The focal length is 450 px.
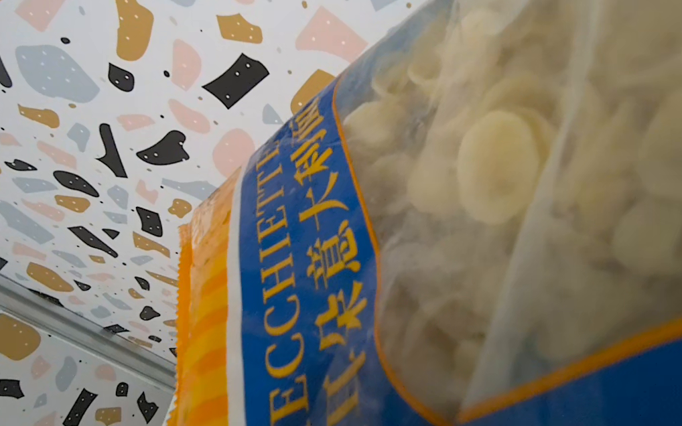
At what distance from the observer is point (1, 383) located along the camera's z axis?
625 mm

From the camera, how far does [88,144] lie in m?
0.409

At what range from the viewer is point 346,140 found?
136 mm

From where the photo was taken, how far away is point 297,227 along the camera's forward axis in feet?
0.415

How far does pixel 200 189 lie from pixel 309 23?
20.3 centimetres

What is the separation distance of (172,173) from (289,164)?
1.003 feet

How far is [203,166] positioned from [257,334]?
315mm

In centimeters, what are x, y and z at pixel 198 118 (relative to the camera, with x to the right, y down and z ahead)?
(-11.3, -7.1, 36.3)

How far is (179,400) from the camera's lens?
0.122 metres

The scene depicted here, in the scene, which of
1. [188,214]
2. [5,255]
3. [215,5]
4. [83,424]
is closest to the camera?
[215,5]

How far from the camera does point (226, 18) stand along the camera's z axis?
0.296 meters

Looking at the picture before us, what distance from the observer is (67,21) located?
1.051ft

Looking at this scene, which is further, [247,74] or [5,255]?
[5,255]

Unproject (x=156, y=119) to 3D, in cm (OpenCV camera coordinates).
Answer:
(-15.0, -7.1, 37.3)

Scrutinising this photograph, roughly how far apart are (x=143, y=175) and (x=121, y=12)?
156 mm

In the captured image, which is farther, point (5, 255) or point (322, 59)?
point (5, 255)

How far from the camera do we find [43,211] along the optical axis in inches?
19.58

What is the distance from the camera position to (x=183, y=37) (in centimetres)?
31.1

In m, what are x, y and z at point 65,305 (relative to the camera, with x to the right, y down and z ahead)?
(-0.403, 0.127, 0.672)

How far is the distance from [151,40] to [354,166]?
25.4cm

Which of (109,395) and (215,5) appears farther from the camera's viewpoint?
(109,395)

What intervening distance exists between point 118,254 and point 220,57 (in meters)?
0.319

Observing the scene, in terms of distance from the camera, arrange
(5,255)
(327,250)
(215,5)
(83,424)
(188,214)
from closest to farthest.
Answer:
(327,250) < (215,5) < (188,214) < (5,255) < (83,424)
